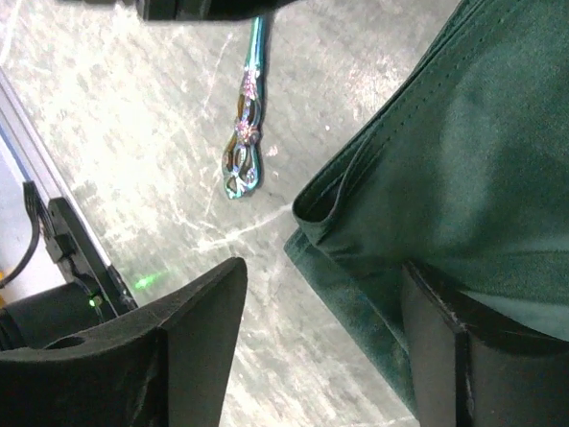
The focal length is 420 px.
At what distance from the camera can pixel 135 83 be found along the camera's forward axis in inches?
9.93

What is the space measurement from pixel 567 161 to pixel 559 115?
0.012 m

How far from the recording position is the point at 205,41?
0.199 m

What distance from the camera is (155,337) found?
8.5 centimetres

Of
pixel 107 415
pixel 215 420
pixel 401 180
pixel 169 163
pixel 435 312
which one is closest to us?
pixel 107 415

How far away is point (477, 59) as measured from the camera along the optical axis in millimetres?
113

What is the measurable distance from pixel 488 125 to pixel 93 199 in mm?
307

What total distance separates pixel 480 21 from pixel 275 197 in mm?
111

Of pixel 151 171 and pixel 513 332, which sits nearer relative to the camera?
pixel 513 332

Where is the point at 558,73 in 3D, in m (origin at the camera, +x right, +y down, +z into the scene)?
(0.070, -0.036, 0.098)

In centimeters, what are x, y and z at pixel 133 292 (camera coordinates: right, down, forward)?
(-11.4, 6.1, 33.7)

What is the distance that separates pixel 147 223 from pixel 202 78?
0.397 feet

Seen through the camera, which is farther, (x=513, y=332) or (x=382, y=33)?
(x=382, y=33)

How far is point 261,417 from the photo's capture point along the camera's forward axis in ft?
0.835

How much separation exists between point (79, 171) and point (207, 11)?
31.2cm

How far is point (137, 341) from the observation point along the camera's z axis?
8.1cm

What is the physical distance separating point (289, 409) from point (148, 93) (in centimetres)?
19.3

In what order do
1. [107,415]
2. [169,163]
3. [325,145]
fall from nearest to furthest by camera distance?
[107,415] < [325,145] < [169,163]

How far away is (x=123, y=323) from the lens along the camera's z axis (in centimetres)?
9.4

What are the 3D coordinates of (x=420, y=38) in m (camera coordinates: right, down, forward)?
(0.042, -0.055, 0.125)

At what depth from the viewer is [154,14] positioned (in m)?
0.067

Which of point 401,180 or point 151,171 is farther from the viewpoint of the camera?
point 151,171

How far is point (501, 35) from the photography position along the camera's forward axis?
0.107 meters
